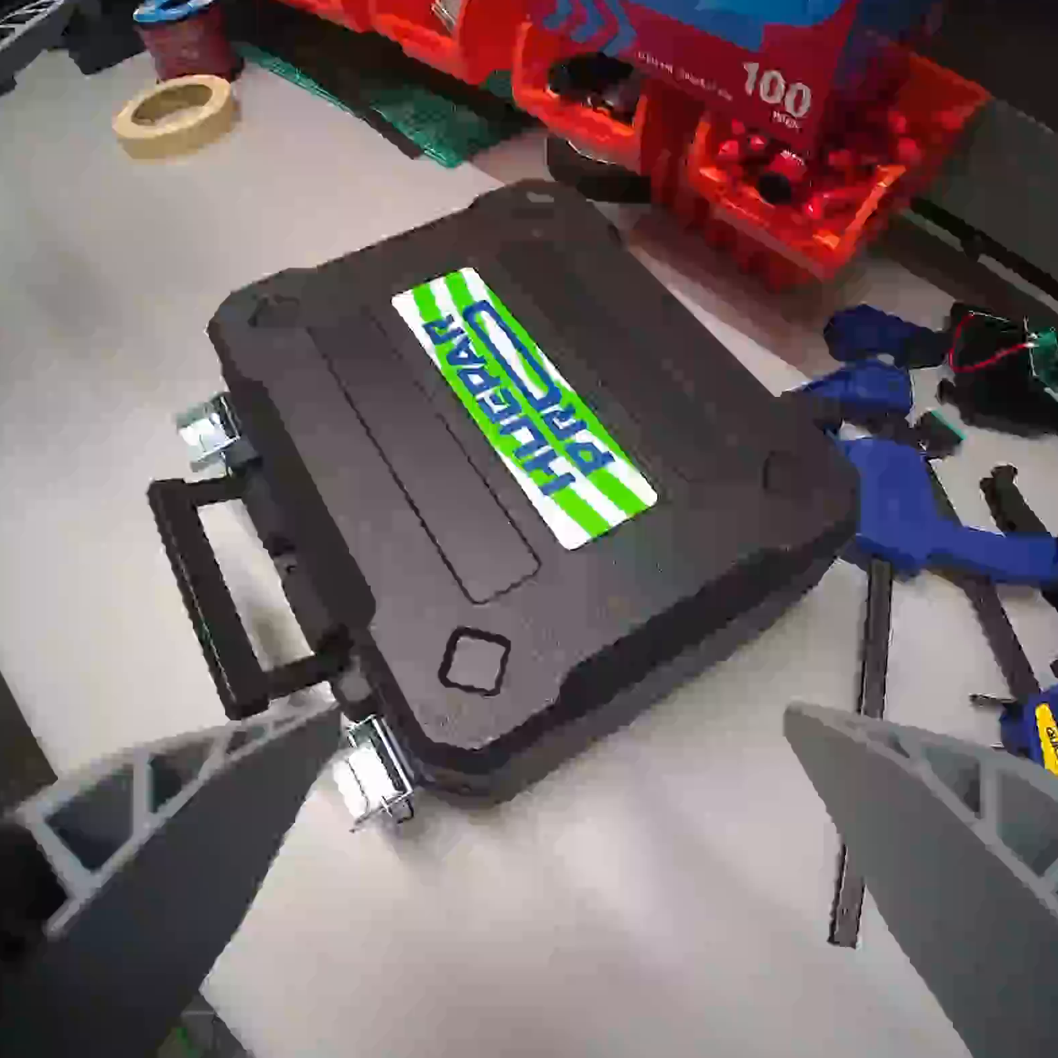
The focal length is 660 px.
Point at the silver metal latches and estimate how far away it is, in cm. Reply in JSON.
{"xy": [371, 769], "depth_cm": 25.5}
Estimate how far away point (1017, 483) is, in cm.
39.4
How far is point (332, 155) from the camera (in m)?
0.535
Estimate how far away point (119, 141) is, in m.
0.553
